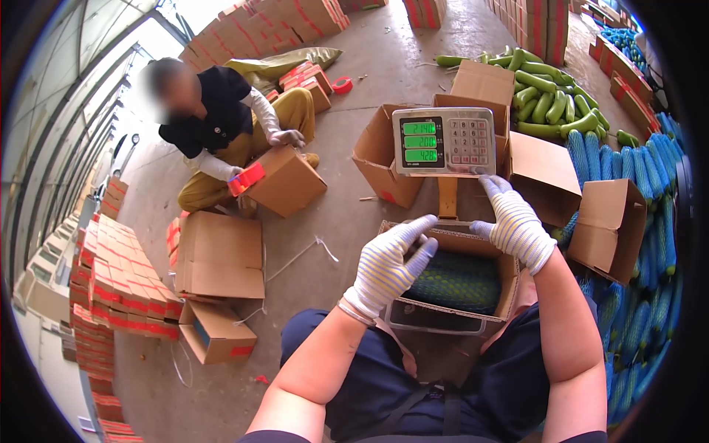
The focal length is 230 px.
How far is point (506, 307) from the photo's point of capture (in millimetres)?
297

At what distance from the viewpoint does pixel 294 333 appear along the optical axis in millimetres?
332

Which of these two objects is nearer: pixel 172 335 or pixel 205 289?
pixel 205 289

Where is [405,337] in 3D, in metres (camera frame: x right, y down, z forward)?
(0.195, 0.400, 0.643)

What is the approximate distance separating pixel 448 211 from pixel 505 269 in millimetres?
334

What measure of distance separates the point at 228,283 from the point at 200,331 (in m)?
0.278

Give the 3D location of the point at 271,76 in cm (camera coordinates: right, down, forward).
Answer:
(-47.1, -87.8, 120.1)

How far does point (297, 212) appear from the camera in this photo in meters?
0.952

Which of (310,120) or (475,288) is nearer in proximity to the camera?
(475,288)

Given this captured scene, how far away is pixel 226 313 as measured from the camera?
829mm

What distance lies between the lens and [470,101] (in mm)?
565

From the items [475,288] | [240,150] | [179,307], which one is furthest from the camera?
[179,307]

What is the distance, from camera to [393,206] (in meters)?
0.812

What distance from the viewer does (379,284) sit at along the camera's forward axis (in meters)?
0.265

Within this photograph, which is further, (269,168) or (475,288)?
(269,168)

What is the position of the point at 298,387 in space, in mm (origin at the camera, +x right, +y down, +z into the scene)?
(-62, 228, 229)

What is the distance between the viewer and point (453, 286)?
40.4 centimetres

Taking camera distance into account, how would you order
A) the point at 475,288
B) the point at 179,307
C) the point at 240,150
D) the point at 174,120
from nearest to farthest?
the point at 475,288
the point at 174,120
the point at 240,150
the point at 179,307

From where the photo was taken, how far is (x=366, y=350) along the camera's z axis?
0.347 meters

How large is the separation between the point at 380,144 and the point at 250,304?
82.6 centimetres

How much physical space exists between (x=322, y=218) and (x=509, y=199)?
0.730 meters

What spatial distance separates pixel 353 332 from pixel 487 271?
1.225 ft

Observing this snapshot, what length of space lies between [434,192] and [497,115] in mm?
359
